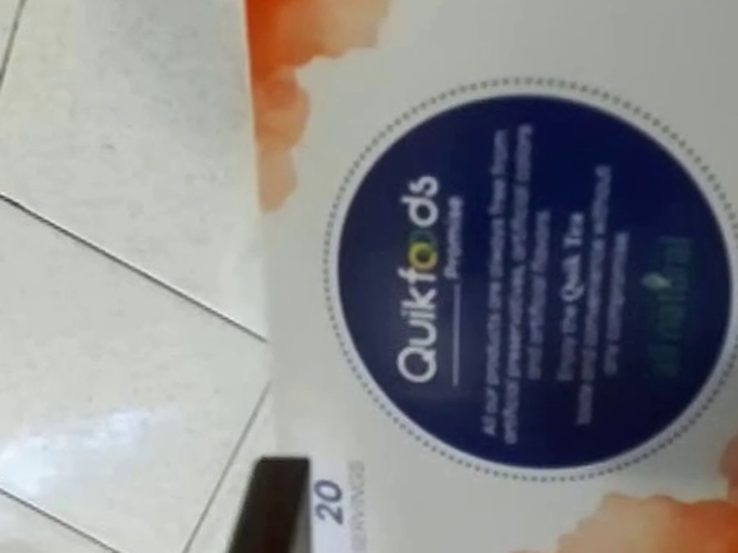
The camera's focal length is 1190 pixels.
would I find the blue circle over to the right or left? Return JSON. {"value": "right"}
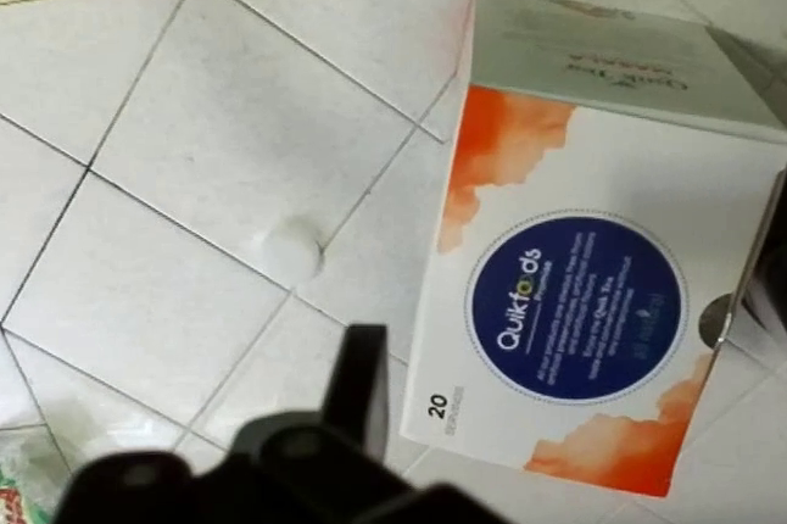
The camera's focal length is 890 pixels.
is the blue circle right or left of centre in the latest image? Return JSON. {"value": "right"}
